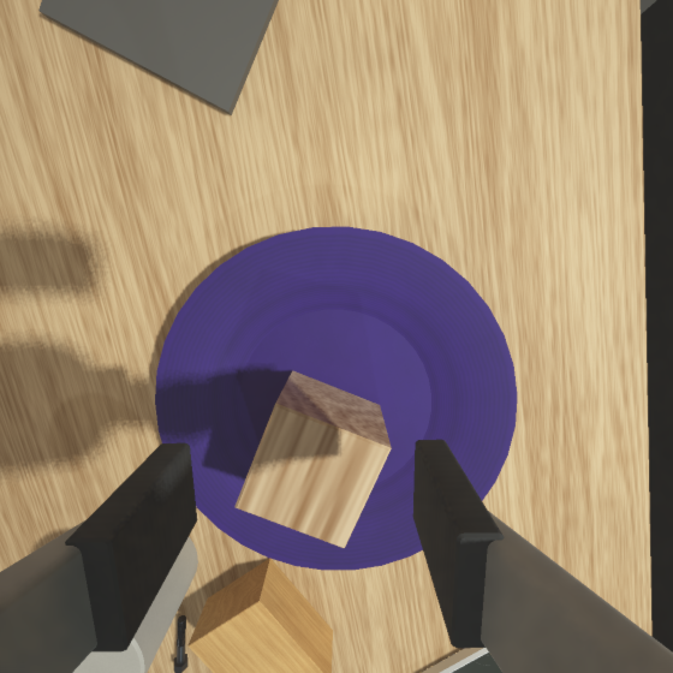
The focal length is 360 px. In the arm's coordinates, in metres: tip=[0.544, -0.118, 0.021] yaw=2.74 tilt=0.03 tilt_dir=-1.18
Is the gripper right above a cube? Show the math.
Cube: at (316, 460)
Spot straight below the gripper: (315, 419)
Gap right in the picture ≈ 0.000 m
Gap up in the picture ≈ -0.017 m
Picture right, in the arm's axes = (cos(yaw), sin(yaw)) = (cos(2.74), sin(2.74)) = (-0.920, 0.391)
Picture up, in the arm's axes = (-sin(yaw), cos(yaw)) = (-0.391, -0.920)
Move = gap right × picture right + gap up × picture up = 0.000 × (-0.920, 0.391) + (-0.017) × (-0.391, -0.920) = (0.007, 0.016) m
Target = tip + move = (0.544, -0.118) + (0.007, 0.016) = (0.551, -0.102) m
Length of the move = √(0.007² + 0.016²) = 0.017 m
Lined up (within 0.02 m)? 0.017 < 0.02, so yes
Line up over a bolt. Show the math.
Bolt: at (182, 656)
Spot straight below the gripper: (315, 419)
Gap right in the picture ≈ -0.089 m
Gap up in the picture ≈ -0.170 m
Picture right, in the arm's axes = (cos(yaw), sin(yaw)) = (cos(2.74), sin(2.74)) = (-0.920, 0.391)
Picture up, in the arm's axes = (-sin(yaw), cos(yaw)) = (-0.391, -0.920)
Move = gap right × picture right + gap up × picture up = -0.089 × (-0.920, 0.391) + (-0.170) × (-0.391, -0.920) = (0.148, 0.122) m
Target = tip + move = (0.544, -0.118) + (0.148, 0.122) = (0.692, 0.004) m
Length of the move = √(0.148² + 0.122²) = 0.192 m
Already lined up (within 0.02 m)? 0.192 ≥ 0.02, so no
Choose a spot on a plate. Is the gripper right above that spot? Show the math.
Plate: at (352, 343)
Spot straight below the gripper: (315, 419)
Gap right in the picture ≈ 0.016 m
Gap up in the picture ≈ 0.020 m
Picture right, in the arm's axes = (cos(yaw), sin(yaw)) = (cos(2.74), sin(2.74)) = (-0.920, 0.391)
Picture up, in the arm's axes = (-sin(yaw), cos(yaw)) = (-0.391, -0.920)
Move = gap right × picture right + gap up × picture up = 0.016 × (-0.920, 0.391) + 0.020 × (-0.391, -0.920) = (-0.023, -0.012) m
Target = tip + move = (0.544, -0.118) + (-0.023, -0.012) = (0.521, -0.130) m
Length of the move = √((-0.023)² + (-0.012)²) = 0.026 m
Lined up (within 0.02 m)? 0.026 ≥ 0.02, so no
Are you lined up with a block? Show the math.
Block: at (262, 627)
Spot straight below the gripper: (315, 419)
Gap right in the picture ≈ -0.032 m
Gap up in the picture ≈ -0.123 m
Picture right, in the arm's axes = (cos(yaw), sin(yaw)) = (cos(2.74), sin(2.74)) = (-0.920, 0.391)
Picture up, in the arm's axes = (-sin(yaw), cos(yaw)) = (-0.391, -0.920)
Move = gap right × picture right + gap up × picture up = -0.032 × (-0.920, 0.391) + (-0.123) × (-0.391, -0.920) = (0.078, 0.101) m
Target = tip + move = (0.544, -0.118) + (0.078, 0.101) = (0.622, -0.017) m
Length of the move = √(0.078² + 0.101²) = 0.128 m
Lined up (within 0.02 m)? 0.128 ≥ 0.02, so no
